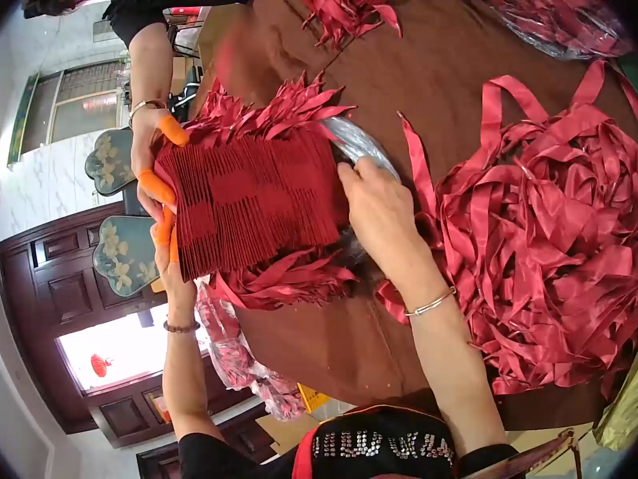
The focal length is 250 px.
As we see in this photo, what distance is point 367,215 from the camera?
0.233 m

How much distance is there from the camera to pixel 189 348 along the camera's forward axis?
29.1 cm

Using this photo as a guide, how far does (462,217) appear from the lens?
8.22 inches

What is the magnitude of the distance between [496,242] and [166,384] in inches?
17.75

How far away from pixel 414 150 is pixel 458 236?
0.109 meters

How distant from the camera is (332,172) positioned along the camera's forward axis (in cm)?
32.5

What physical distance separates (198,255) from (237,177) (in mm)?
96

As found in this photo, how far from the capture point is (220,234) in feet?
0.775

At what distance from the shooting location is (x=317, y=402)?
89.2 centimetres

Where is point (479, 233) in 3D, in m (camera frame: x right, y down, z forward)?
(0.143, -0.006, 0.185)

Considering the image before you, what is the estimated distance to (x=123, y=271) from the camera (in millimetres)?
1051

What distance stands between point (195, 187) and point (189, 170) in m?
0.023

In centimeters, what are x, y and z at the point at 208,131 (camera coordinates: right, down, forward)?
(-14.9, -14.7, 28.6)

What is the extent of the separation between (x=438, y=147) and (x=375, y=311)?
10.25 inches

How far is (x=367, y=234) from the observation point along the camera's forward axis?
9.27 inches

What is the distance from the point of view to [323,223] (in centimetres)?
29.9

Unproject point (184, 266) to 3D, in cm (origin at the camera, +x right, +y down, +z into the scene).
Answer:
(-13.2, 2.6, 21.5)
